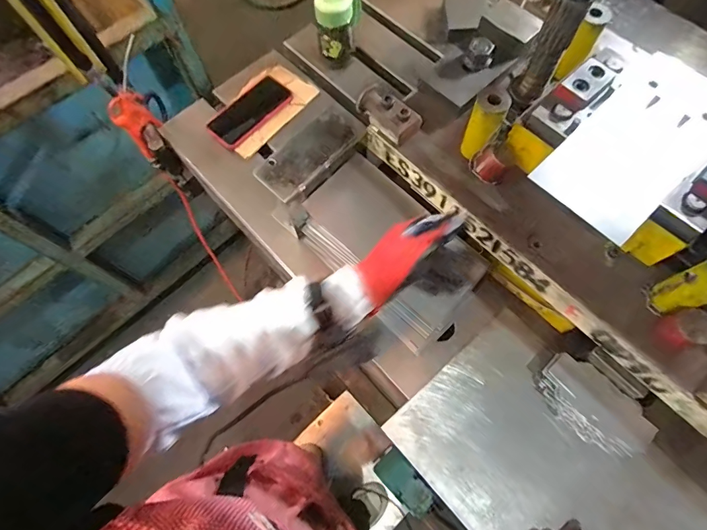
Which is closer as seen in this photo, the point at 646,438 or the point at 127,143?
the point at 646,438

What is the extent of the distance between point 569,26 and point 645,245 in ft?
0.867

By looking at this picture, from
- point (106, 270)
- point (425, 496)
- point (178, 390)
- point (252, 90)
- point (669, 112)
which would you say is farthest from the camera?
point (106, 270)

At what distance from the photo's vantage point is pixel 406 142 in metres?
0.606

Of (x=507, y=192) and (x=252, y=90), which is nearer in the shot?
(x=507, y=192)

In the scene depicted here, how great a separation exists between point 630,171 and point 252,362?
1.515 ft

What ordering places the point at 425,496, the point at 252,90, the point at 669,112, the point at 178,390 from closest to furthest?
the point at 178,390, the point at 669,112, the point at 252,90, the point at 425,496

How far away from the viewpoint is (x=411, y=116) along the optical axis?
54.9 cm

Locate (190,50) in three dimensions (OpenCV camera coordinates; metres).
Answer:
(-0.401, -0.527, 1.000)

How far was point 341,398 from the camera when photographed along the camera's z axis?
1369 millimetres

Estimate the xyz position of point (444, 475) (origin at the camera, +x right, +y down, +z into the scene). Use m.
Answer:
(0.121, 0.281, 0.543)

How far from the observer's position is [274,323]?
1.301ft

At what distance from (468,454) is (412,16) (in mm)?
881

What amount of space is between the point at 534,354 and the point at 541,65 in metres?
0.393

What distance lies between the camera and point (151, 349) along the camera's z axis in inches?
13.92

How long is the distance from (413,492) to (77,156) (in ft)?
4.252

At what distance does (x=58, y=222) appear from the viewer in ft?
3.665

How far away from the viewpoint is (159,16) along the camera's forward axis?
2.864 feet

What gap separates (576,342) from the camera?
571mm

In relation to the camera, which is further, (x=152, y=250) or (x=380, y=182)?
(x=152, y=250)

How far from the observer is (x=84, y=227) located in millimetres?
1170

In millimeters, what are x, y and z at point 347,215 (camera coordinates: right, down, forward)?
(-8, -75, 611)

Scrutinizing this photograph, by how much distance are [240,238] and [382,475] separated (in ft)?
3.677
